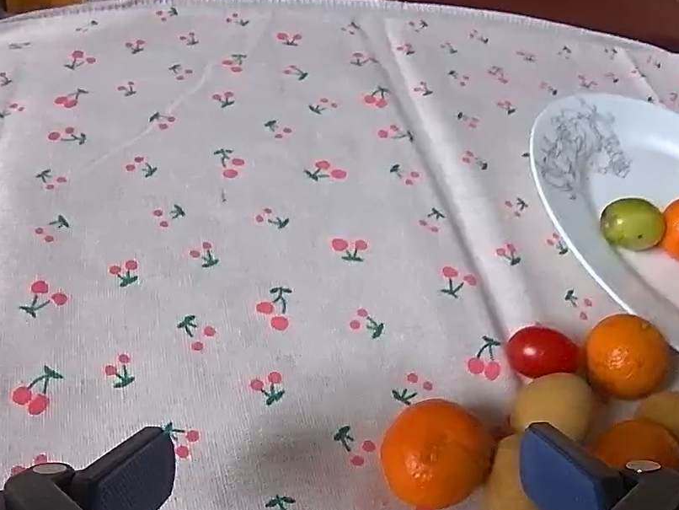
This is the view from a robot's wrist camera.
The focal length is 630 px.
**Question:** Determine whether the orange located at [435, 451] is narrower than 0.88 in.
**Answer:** nope

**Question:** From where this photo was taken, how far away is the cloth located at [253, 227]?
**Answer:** Looks like 9.7 in.

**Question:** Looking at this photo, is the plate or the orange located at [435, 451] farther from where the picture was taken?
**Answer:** The plate lies farther out.

